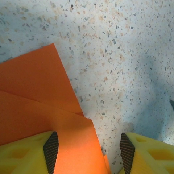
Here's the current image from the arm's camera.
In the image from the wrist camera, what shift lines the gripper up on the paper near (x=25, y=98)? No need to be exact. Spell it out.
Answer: Thirty-five millimetres to the left, then thirty-two millimetres up
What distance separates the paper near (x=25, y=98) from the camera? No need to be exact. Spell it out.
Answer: Seventy-eight millimetres
